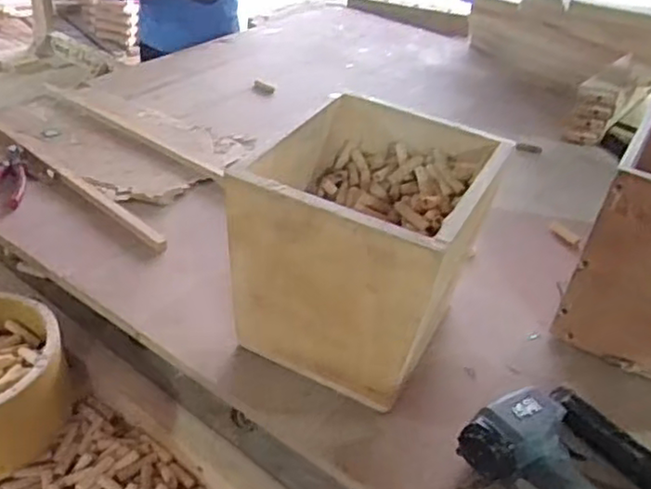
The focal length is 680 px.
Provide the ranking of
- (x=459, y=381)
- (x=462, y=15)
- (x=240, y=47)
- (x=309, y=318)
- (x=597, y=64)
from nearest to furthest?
(x=309, y=318)
(x=459, y=381)
(x=597, y=64)
(x=240, y=47)
(x=462, y=15)

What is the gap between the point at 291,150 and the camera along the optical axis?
2.370 feet

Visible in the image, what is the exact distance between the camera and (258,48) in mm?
1716

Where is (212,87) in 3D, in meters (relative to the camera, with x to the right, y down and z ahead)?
(-0.235, -0.324, 1.396)

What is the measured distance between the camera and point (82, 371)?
851 millimetres

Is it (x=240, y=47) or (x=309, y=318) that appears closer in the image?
(x=309, y=318)

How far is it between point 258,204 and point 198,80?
0.864 meters

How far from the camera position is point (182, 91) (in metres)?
1.360

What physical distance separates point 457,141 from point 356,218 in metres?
0.257

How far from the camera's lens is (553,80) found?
147.8cm

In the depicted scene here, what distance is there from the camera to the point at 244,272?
2.313ft

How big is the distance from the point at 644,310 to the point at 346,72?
101.8 cm

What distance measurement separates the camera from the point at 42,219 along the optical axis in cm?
94.1

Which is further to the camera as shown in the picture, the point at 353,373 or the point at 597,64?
the point at 597,64

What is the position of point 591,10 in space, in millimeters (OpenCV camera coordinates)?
(572, -503, 1478)

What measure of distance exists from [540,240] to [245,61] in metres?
0.853

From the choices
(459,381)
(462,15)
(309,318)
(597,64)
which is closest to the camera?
(309,318)

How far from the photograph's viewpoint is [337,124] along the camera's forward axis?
0.843 m

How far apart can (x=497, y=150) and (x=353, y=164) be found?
0.177 metres

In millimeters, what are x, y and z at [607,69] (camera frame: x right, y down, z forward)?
(570, -354, 1387)

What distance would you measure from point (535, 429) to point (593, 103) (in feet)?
3.112

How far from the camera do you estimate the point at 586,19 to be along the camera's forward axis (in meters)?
1.456
